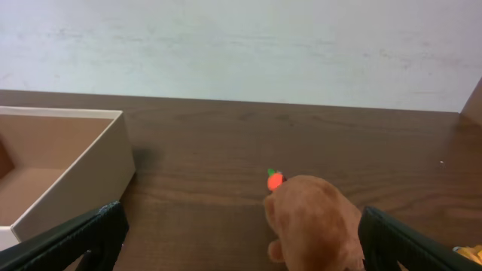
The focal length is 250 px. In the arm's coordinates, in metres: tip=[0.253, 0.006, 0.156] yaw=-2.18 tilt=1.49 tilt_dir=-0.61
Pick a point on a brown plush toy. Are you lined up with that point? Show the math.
Brown plush toy: at (313, 217)
Where the gripper would land, going straight down: below the picture
Offset right in the picture: about 0.064 m
Offset up in the picture: about 0.085 m
Picture right, in the arm's axes = (cos(yaw), sin(yaw)) = (cos(-2.18), sin(-2.18)) = (-0.572, -0.820)
Picture up, in the arm's axes = (-sin(yaw), cos(yaw)) = (0.820, -0.572)
Move = offset right * picture right + offset up * picture up = 0.064 * (-0.572, -0.820) + 0.085 * (0.820, -0.572) = (0.033, -0.101) m
Goal = tip + move = (0.253, 0.006) + (0.033, -0.101) = (0.286, -0.095) m
Distance to move = sqrt(0.033^2 + (-0.101)^2) = 0.106 m
Lined up (within 0.02 m)? 0.106 >= 0.02, so no
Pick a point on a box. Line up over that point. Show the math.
Box: at (49, 166)
Where the gripper would land, going straight down: below the picture
Offset right in the picture: about -0.282 m
Offset up in the picture: about 0.222 m
Picture right, in the arm's axes = (cos(yaw), sin(yaw)) = (cos(-2.18), sin(-2.18)) = (-0.572, -0.820)
Picture up, in the arm's axes = (-sin(yaw), cos(yaw)) = (0.820, -0.572)
Move = offset right * picture right + offset up * picture up = -0.282 * (-0.572, -0.820) + 0.222 * (0.820, -0.572) = (0.343, 0.104) m
Goal = tip + move = (0.253, 0.006) + (0.343, 0.104) = (0.596, 0.110) m
Distance to move = sqrt(0.343^2 + 0.104^2) = 0.358 m
Lined up to begin with (within 0.02 m)? 0.358 >= 0.02, so no
